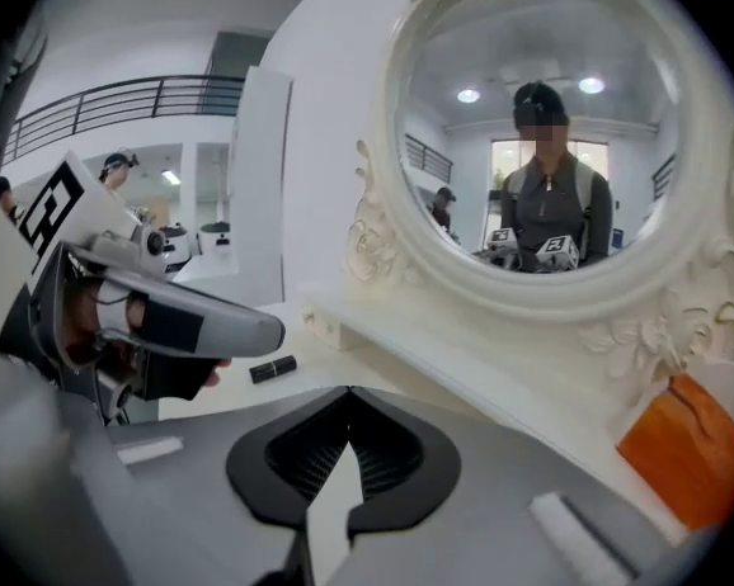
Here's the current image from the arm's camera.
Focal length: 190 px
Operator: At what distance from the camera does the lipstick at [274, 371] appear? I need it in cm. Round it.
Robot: 26 centimeters
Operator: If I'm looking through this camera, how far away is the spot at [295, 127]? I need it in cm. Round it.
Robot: 72 centimeters
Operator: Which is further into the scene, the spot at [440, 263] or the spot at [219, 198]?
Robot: the spot at [219, 198]
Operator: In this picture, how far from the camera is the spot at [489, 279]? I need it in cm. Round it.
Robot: 22 centimeters
